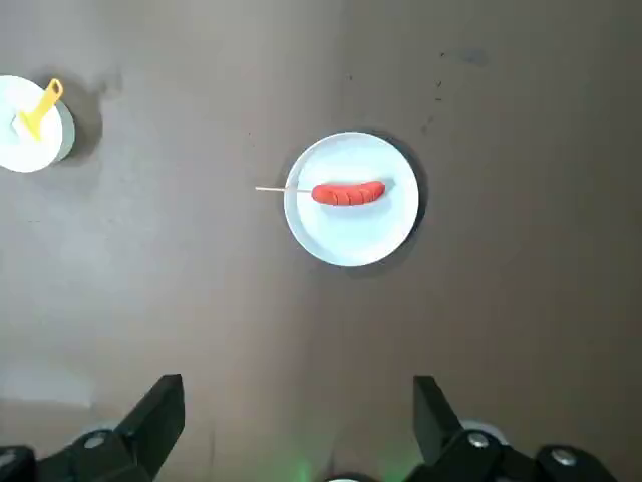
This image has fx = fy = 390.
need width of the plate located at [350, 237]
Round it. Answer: 19 cm.
